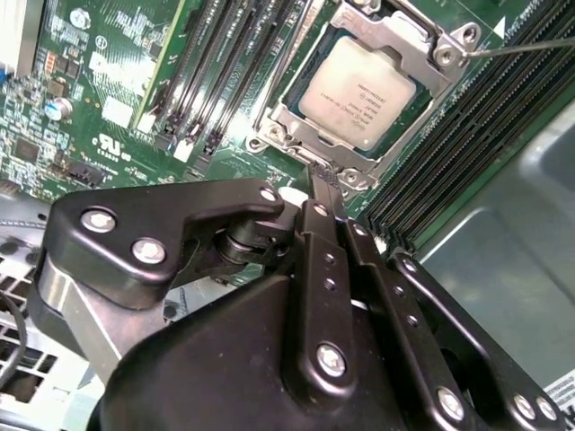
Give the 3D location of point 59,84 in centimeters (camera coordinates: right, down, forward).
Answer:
(-10.7, -6.0, 16.5)

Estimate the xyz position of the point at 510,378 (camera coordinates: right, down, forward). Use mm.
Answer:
(56, 41, 88)

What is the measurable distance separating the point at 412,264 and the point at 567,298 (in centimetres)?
6.5

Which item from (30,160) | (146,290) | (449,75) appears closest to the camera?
(146,290)

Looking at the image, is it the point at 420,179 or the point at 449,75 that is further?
the point at 420,179

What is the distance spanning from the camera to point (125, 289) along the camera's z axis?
2.68 inches

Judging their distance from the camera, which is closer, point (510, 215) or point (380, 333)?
point (380, 333)

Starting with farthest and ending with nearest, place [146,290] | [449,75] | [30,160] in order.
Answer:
[30,160], [449,75], [146,290]

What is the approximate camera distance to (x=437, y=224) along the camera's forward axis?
0.675 ft

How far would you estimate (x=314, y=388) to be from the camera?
0.194ft

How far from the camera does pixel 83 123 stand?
17.7 cm

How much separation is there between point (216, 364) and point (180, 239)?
30 mm

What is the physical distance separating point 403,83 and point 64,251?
14.5 cm

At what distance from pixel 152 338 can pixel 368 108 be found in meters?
0.138

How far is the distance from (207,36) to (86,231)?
0.116 metres

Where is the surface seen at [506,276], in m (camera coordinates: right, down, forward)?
(0.099, 0.028, 0.159)

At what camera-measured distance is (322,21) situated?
0.491ft

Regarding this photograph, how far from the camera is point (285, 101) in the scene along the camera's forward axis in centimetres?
16.5

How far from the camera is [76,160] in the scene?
0.188 m

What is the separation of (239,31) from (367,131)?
0.073 m

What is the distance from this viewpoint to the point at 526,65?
158mm

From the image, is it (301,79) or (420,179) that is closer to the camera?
(301,79)

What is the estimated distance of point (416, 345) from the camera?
0.077 meters
